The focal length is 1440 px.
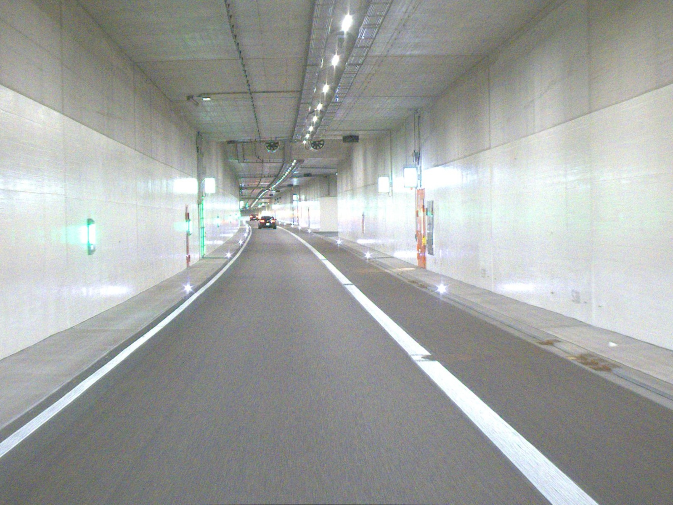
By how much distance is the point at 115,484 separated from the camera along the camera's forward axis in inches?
331

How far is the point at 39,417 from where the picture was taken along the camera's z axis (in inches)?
437

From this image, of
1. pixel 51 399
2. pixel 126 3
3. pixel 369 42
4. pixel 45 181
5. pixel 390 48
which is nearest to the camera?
pixel 51 399

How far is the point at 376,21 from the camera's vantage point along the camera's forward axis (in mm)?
24444

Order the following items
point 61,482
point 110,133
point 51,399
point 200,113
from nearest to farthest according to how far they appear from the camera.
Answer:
1. point 61,482
2. point 51,399
3. point 110,133
4. point 200,113

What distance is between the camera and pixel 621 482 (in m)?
8.37

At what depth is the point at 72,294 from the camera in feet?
64.2

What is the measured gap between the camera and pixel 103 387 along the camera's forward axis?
43.4 feet

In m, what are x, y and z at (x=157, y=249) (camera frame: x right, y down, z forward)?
(-3.94, -0.06, 31.59)

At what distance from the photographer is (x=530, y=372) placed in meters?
14.5

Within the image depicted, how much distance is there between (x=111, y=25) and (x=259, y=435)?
15.7 m

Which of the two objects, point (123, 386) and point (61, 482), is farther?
point (123, 386)

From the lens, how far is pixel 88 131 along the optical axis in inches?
848

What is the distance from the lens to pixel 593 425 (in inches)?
422

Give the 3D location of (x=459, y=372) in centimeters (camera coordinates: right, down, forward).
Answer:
(124, 121, 1458)

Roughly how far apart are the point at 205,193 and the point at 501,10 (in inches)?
1077

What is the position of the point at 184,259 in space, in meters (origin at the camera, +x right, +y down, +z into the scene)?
(-4.13, 0.20, 39.03)

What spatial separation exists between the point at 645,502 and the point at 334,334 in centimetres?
1159

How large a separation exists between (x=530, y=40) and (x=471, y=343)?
404 inches

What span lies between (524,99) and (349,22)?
413 centimetres

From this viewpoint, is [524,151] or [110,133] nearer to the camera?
[110,133]

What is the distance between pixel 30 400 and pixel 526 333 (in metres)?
8.88

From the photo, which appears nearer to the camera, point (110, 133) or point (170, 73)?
point (110, 133)
